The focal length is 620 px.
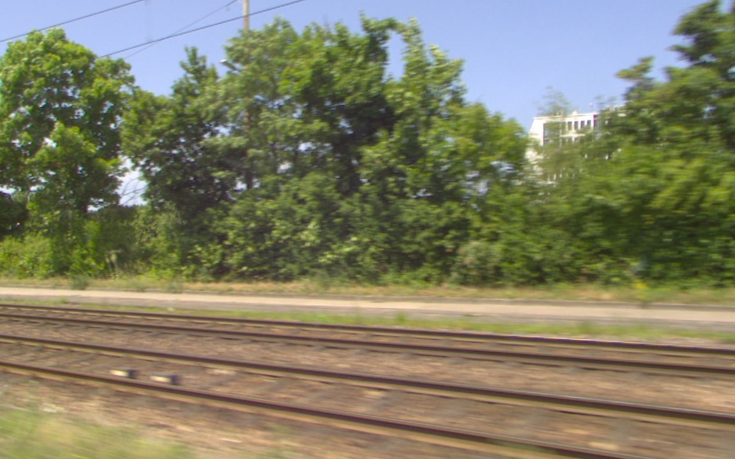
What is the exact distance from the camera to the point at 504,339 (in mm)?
9715

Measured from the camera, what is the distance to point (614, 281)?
16521 millimetres

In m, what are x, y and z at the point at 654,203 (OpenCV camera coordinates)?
(6.79, -0.57, 15.87)

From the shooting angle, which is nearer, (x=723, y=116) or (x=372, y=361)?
(x=372, y=361)

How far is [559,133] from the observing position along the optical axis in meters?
16.8

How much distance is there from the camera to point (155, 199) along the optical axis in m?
25.5

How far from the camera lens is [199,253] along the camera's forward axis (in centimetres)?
2306

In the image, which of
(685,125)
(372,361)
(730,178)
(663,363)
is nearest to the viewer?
(663,363)

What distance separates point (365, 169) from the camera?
1954 cm

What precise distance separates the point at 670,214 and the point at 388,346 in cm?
996

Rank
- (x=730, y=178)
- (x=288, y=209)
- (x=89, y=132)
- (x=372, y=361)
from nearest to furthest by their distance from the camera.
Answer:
(x=372, y=361), (x=730, y=178), (x=288, y=209), (x=89, y=132)

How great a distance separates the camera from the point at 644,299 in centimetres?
1508

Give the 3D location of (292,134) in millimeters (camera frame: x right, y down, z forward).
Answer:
(-2381, -2855, 19506)

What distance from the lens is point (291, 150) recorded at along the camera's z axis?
84.0 feet

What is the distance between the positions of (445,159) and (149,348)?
11.1m

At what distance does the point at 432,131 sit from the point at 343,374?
12766 mm

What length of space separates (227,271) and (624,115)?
1409cm

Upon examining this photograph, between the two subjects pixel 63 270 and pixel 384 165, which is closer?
pixel 384 165

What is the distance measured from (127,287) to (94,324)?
12.2m

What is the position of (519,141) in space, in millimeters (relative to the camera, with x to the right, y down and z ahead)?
(4194, -2370, 18297)

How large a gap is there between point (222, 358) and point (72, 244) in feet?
73.8

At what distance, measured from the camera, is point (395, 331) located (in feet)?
34.7

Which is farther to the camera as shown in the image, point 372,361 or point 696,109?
point 696,109
